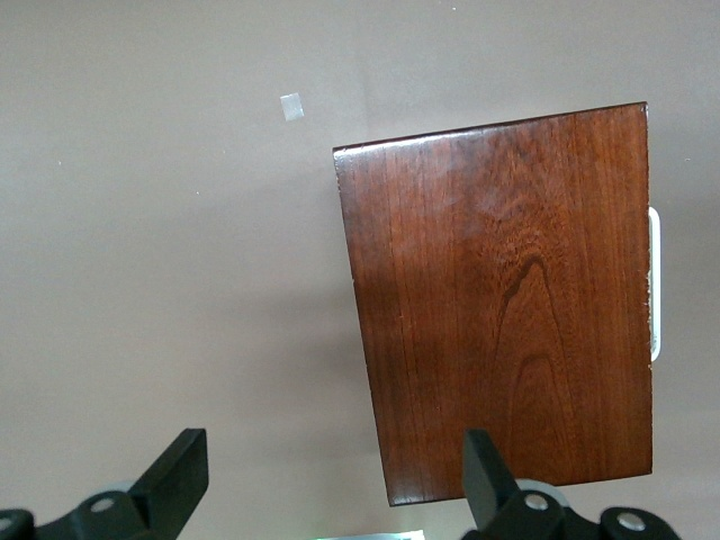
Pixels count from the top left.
Q: How far is pixel (485, 114) from me, looking through this camera? Round it.
A: Roughly 54 cm from the viewpoint.
Q: Given pixel (224, 118) and pixel (528, 288), return the one closer to the camera.
A: The nearer one is pixel (528, 288).
Q: Looking at this photo, what's the depth of pixel (51, 345)? Round it.
A: 62 cm from the camera.
Q: Guess how far pixel (470, 81) is from the lens. Round it.
A: 54 cm or so.
Q: Find the depth of pixel (298, 369). Round it.
A: 62 cm or so.
Q: How far does the camera sit from pixel (134, 341)? Round it.
A: I'd estimate 61 cm.
